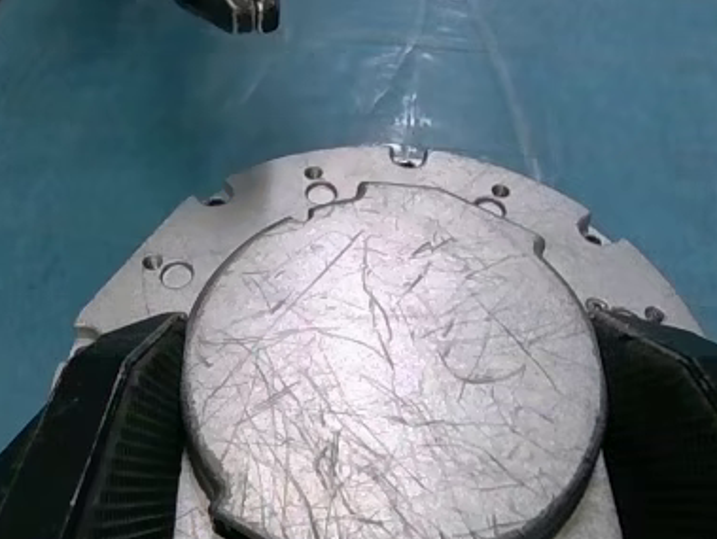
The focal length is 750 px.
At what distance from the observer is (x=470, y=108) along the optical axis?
0.201m

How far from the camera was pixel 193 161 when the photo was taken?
18.5 cm

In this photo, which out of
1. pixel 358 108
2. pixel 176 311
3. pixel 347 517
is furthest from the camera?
pixel 358 108

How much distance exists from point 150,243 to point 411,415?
4.9cm

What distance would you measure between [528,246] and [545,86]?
0.121m

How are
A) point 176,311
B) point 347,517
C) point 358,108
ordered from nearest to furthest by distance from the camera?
point 347,517 < point 176,311 < point 358,108

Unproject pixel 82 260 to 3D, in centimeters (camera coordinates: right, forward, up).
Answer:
(-6.3, 16.5, 0.2)

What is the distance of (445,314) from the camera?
9.4 centimetres

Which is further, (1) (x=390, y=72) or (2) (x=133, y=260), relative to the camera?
(1) (x=390, y=72)

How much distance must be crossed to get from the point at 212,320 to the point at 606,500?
5.1 centimetres

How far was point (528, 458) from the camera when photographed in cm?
8.3

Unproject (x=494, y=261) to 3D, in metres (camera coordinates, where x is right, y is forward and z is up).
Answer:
(0.018, 0.100, 0.001)

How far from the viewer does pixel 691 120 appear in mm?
203

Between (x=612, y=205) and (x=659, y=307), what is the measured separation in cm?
8.1

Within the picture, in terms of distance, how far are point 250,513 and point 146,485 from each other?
0.037 ft

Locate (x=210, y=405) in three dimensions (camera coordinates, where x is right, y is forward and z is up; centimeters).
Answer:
(-1.7, 8.6, -1.6)

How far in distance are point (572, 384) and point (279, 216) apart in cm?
4.9

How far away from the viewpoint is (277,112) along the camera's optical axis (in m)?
0.198

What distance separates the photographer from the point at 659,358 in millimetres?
84

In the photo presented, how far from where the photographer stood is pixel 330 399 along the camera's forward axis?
8.6 centimetres

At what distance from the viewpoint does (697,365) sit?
7.9 cm

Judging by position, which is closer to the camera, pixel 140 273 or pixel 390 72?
pixel 140 273
